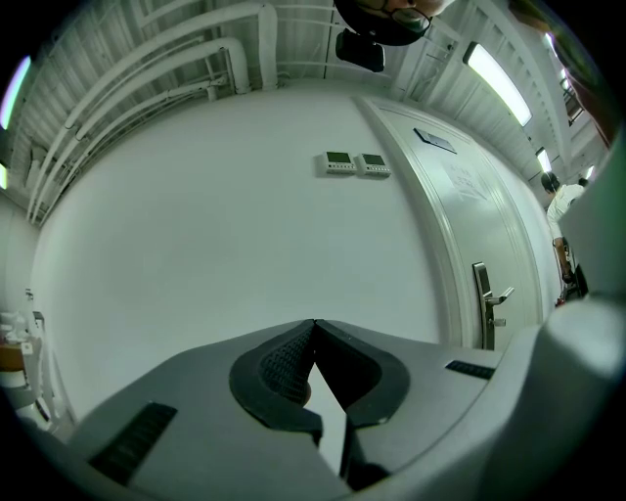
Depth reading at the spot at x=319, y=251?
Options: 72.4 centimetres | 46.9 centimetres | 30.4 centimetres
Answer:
30.4 centimetres
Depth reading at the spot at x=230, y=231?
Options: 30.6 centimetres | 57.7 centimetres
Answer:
30.6 centimetres
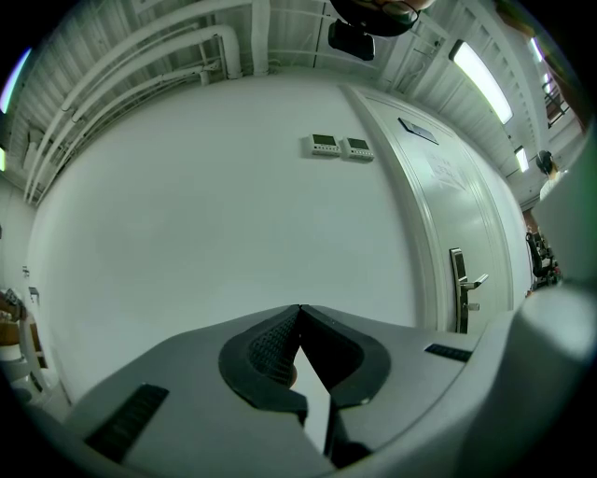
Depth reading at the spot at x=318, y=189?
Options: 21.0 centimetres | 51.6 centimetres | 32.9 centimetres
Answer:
32.9 centimetres
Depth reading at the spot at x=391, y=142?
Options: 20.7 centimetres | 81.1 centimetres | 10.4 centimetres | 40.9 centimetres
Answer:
40.9 centimetres
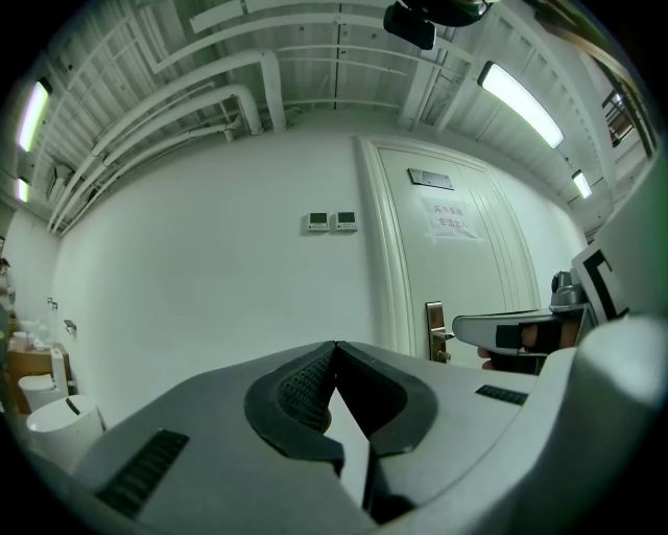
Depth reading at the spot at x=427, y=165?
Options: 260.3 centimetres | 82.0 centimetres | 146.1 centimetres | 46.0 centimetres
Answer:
82.0 centimetres
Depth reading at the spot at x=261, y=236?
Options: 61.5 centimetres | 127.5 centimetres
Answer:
61.5 centimetres
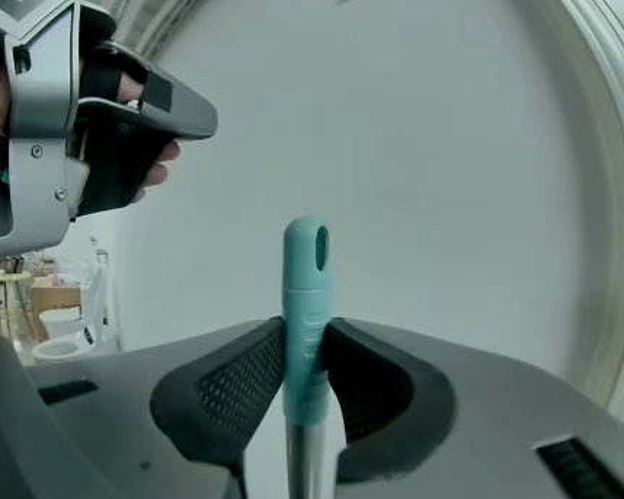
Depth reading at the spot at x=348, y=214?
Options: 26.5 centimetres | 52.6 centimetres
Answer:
26.5 centimetres
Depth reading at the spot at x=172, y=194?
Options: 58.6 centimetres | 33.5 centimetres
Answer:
58.6 centimetres
